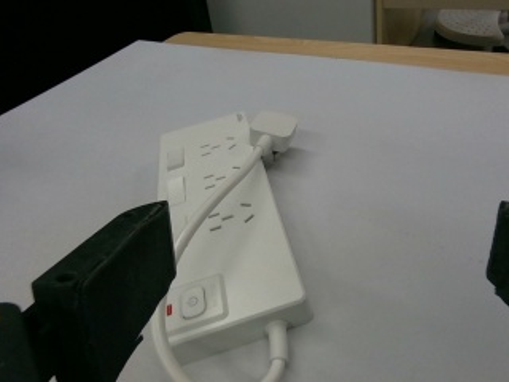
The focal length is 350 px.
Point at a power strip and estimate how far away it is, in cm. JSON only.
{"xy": [236, 288], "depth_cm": 19.4}
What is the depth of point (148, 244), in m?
0.08
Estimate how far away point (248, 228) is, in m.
0.23
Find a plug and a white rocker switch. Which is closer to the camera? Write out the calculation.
Plug: pixel (274, 123), depth ≈ 29.0 cm
White rocker switch: pixel (193, 300), depth ≈ 19.2 cm
Compare the depths: 19.2 < 29.0
Closer to the camera: white rocker switch
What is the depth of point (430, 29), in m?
1.83
